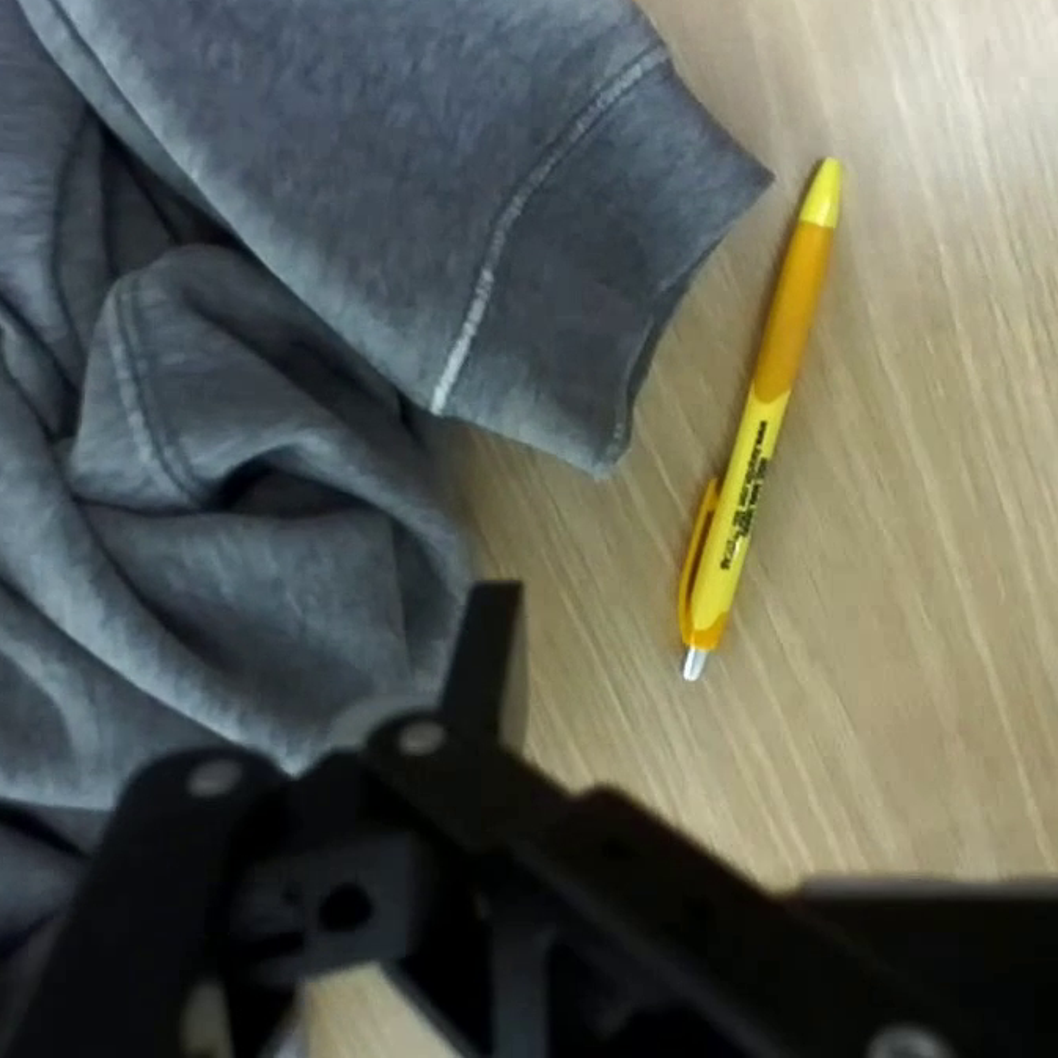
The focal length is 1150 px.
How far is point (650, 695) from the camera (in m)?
0.32
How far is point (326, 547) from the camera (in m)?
0.25
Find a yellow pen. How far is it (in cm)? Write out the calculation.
Location: (714, 560)
Endpoints: (682, 671), (828, 159)
Span in the image = sqrt((828 - 682)^2 + (671 - 159)^2) = 532 px
True span ≈ 13.7 cm
Distance = focal length * true span / span in the image = 1150 * 13.7 / 532 = 29.6 cm
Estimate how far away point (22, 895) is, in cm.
26.2
